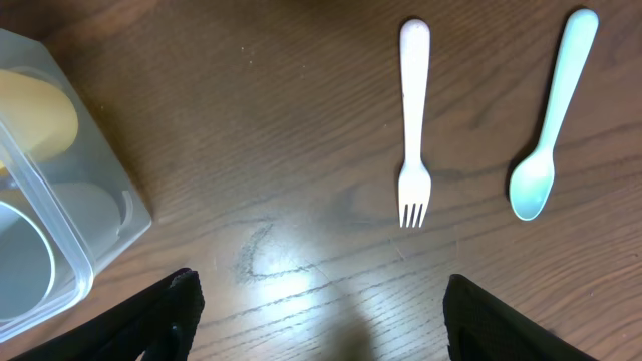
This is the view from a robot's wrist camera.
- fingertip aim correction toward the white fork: Right: 2.9 inches / up: 0.3 inches.
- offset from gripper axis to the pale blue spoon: Right: 6.8 inches / up: 0.1 inches.
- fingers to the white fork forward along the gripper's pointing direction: 6.9 inches.
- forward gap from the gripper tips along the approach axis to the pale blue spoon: 6.7 inches.
